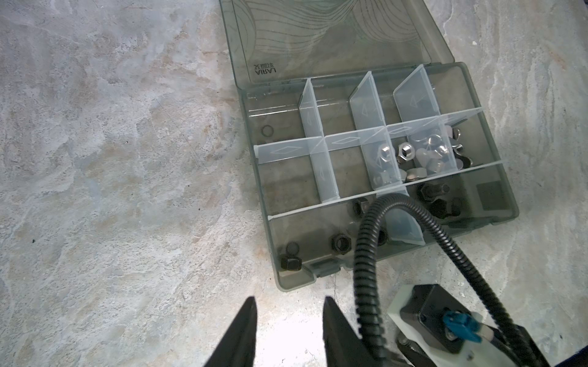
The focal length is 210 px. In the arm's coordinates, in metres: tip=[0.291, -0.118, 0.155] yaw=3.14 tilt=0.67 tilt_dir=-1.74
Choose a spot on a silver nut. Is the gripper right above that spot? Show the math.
Silver nut: at (405, 148)
Where the gripper would land: (273, 269)
Gap right in the picture ~ 0.183 m
Gap up in the picture ~ 0.137 m
Picture right, in the arm's axes = (cos(yaw), sin(yaw)) = (cos(3.14), sin(3.14)) = (-1.000, 0.002)
Picture up, in the arm's axes = (-sin(yaw), cos(yaw)) = (-0.002, -1.000)
Move = gap right * picture right + gap up * picture up = 0.183 * (-1.000, 0.002) + 0.137 * (-0.002, -1.000) = (-0.183, -0.137) m
New position = tip + move = (0.291, -0.118) + (-0.183, -0.137) = (0.108, -0.255) m
Distance to move = sqrt((-0.183)**2 + (-0.137)**2) = 0.229 m
Lined up (within 0.02 m)? 0.229 >= 0.02, so no
